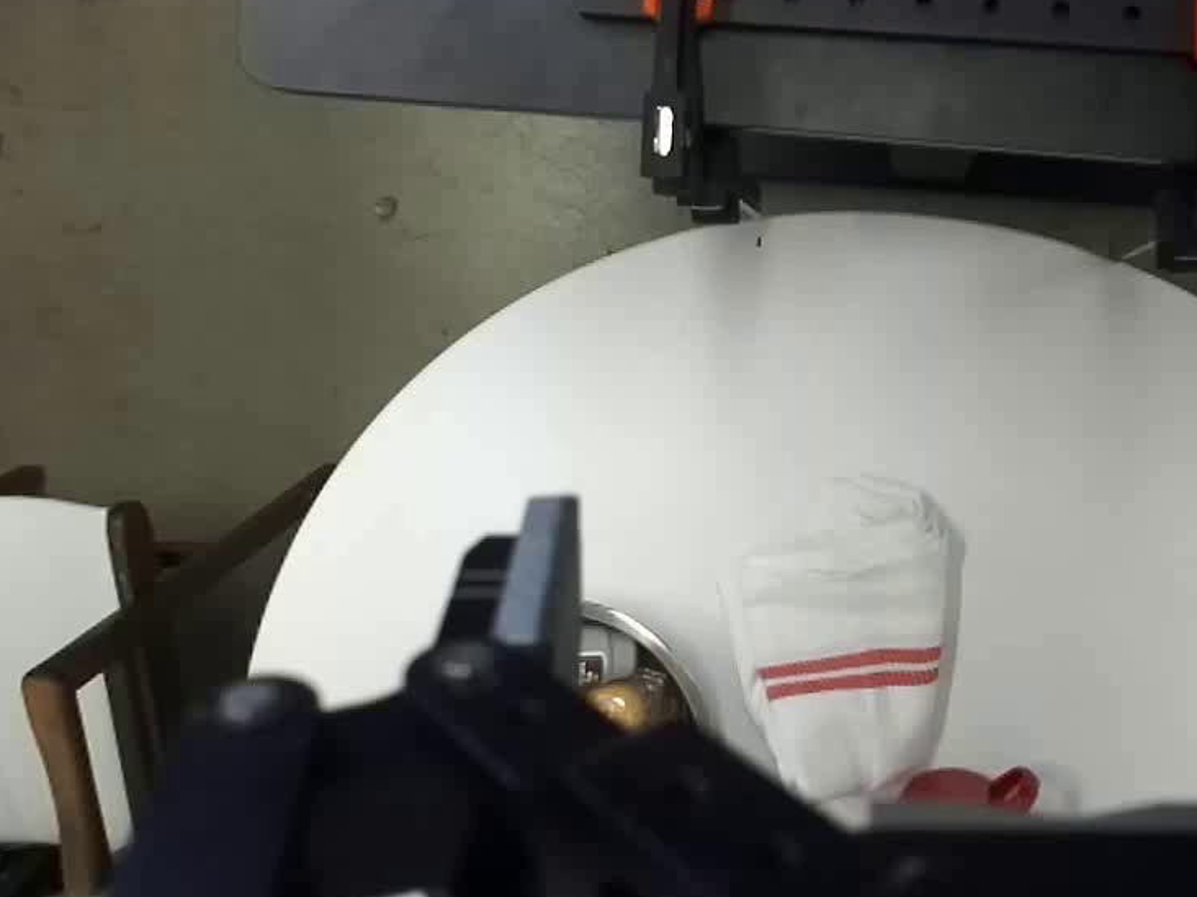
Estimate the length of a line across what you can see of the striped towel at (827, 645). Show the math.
Real size ≈ 12.6 cm
Endpoints: (734, 640), (956, 652)
Size in the image = √((956 − 734)² + (652 − 640)²) = 222 px
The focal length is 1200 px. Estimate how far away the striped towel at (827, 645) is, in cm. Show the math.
Distance from the camera = focal length × real size ÷ size in the image = 1200 × 12.6 ÷ 222 = 68.1 cm
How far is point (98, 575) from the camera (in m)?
1.227
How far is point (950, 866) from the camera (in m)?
0.089
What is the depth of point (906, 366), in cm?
68.4
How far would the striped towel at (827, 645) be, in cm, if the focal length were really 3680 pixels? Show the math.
Distance from the camera = focal length × real size ÷ size in the image = 3680 × 12.6 ÷ 222 = 208.9 cm
